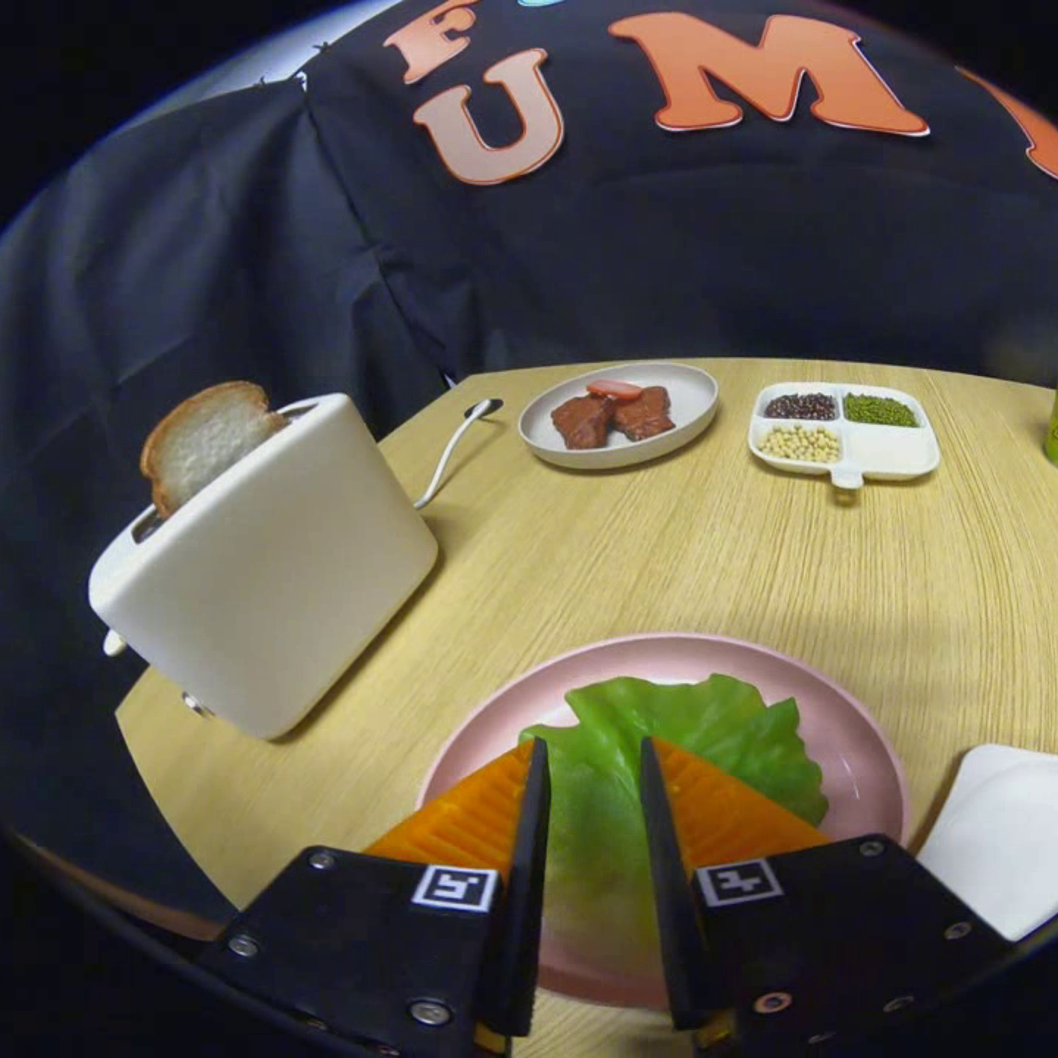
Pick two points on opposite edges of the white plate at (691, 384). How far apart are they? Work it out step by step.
Physical span ≈ 20.9 cm
Opposite edges: (522, 437), (718, 395)
Span in pixels = √((718 - 522)² + (437 - 395)²) = 200 px
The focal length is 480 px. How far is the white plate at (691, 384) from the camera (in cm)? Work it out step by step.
Distance = focal length × physical span / span in pixels = 480 × 20.9 / 200 = 50.2 cm
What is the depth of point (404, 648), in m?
0.307
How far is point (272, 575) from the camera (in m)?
0.234
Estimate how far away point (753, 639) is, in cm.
24.7
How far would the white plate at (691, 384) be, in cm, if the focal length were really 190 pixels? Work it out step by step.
Distance = focal length × physical span / span in pixels = 190 × 20.9 / 200 = 19.9 cm
